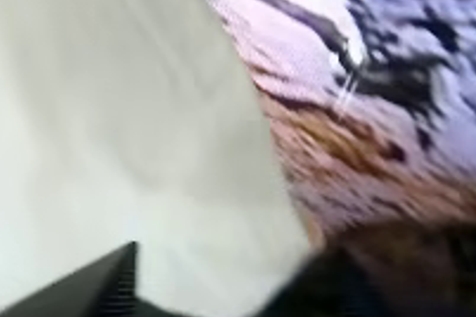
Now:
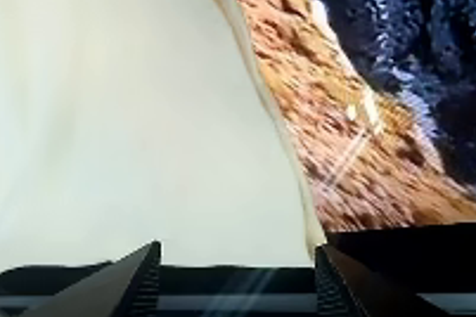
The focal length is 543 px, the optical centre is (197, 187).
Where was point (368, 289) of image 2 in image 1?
on the gripper
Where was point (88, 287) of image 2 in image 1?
on the gripper
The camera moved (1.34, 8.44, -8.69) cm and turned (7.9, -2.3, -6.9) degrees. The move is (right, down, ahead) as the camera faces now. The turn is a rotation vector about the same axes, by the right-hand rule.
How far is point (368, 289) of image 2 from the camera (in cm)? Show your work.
Match in image 1: it moves with the camera, so can't triangulate
Depth: about 14.3 cm
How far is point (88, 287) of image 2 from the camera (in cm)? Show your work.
Match in image 1: it moves with the camera, so can't triangulate
Depth: about 14.0 cm
